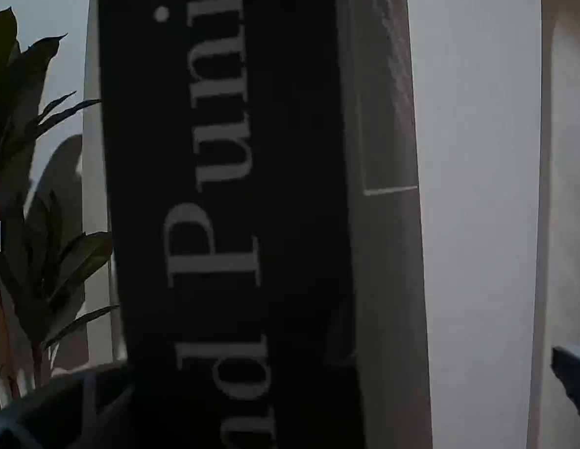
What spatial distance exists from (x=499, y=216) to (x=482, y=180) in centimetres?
12.3

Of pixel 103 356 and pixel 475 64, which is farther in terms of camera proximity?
pixel 103 356

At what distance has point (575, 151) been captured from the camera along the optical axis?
1525mm

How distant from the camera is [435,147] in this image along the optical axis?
132.0 centimetres

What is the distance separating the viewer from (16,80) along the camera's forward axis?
1.080 m

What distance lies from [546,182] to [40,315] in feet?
5.162

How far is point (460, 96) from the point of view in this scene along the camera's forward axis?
1311 millimetres

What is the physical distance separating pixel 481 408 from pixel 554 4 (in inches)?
55.73

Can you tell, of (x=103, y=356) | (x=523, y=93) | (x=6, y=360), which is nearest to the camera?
(x=6, y=360)

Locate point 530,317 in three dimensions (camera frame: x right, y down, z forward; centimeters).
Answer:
(72.4, 29.4, 135.6)

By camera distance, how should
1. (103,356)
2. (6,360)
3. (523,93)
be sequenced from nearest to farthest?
1. (6,360)
2. (523,93)
3. (103,356)

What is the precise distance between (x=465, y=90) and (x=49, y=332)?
51.64 inches

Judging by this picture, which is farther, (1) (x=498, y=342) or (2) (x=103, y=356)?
(2) (x=103, y=356)

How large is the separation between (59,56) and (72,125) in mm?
187

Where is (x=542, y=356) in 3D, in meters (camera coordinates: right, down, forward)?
(0.891, 0.487, 1.573)

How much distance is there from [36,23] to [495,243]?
1420 mm

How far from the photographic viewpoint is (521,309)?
53.46 inches

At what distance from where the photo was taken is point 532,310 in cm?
135.4

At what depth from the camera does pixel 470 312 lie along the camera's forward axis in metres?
1.356

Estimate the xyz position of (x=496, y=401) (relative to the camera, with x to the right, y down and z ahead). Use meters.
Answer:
(0.623, 0.560, 1.377)

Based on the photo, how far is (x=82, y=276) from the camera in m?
1.287

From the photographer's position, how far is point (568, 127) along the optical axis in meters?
1.519
